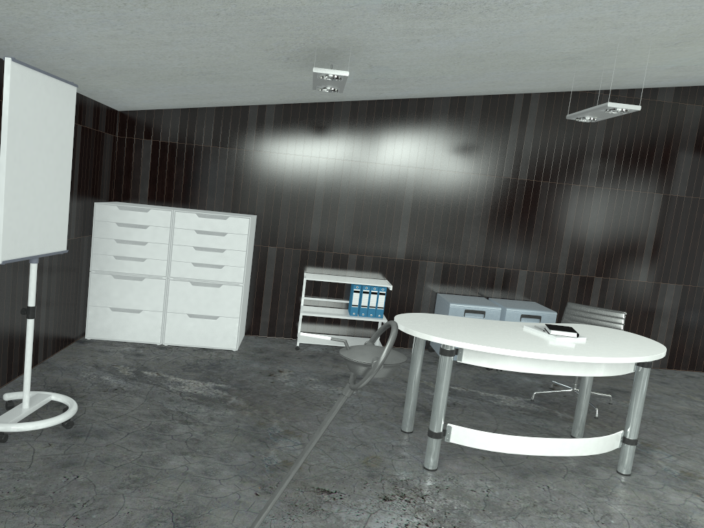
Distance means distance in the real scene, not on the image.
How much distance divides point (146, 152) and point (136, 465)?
11.1 feet

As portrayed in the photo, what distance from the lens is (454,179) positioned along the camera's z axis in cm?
583

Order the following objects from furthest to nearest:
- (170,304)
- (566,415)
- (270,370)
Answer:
1. (170,304)
2. (270,370)
3. (566,415)

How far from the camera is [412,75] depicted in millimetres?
4599

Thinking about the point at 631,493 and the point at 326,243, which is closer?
the point at 631,493

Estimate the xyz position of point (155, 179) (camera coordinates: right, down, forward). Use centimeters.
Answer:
(-181, -78, 563)

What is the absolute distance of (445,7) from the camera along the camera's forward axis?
2.95 meters

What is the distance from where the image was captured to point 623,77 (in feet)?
17.0

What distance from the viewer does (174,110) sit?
18.3 ft

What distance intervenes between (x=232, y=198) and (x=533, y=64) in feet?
9.42

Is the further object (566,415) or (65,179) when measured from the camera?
(566,415)

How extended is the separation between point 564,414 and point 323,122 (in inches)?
129

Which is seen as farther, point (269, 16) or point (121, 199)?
point (121, 199)

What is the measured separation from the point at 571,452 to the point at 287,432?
1.60 meters

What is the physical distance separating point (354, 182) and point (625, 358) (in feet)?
10.6

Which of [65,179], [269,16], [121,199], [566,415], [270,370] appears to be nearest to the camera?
[269,16]

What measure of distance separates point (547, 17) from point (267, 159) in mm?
3091

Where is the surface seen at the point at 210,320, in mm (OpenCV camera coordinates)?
(-1221, 488, 5244)

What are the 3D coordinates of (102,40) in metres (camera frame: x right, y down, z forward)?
(-1.30, -1.17, 3.18)

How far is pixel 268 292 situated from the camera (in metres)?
5.84

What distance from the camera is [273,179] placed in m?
5.71

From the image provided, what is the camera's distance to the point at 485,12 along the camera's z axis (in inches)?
121

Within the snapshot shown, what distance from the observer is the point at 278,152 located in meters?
5.69
